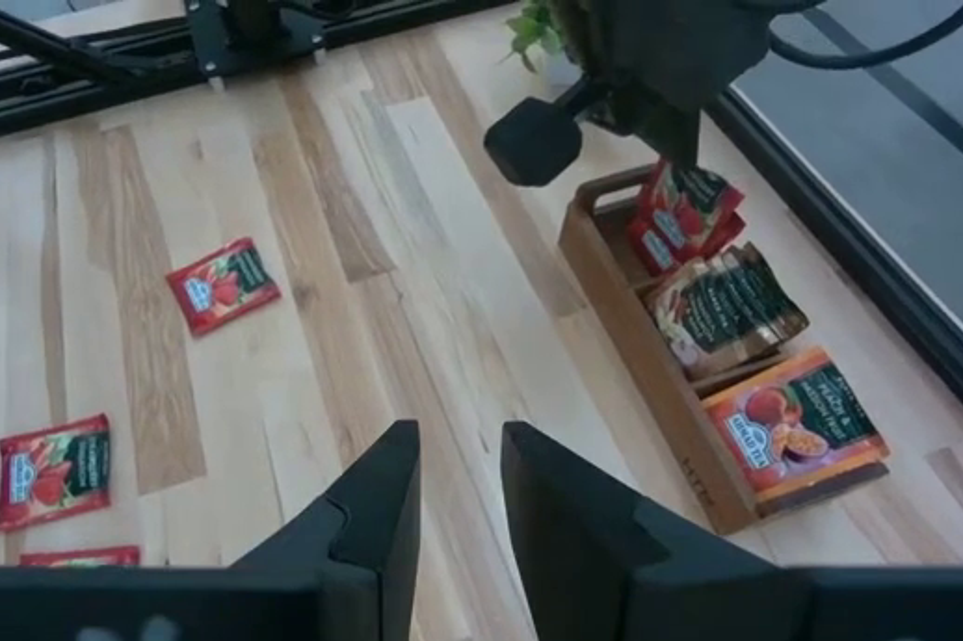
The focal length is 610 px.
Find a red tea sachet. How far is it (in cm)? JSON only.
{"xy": [52, 457], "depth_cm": 40.7}
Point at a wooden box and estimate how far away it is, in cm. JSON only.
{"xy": [593, 242], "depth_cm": 42.3}
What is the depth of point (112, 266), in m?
0.49
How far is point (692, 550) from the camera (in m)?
0.06
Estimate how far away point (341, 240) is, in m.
0.49
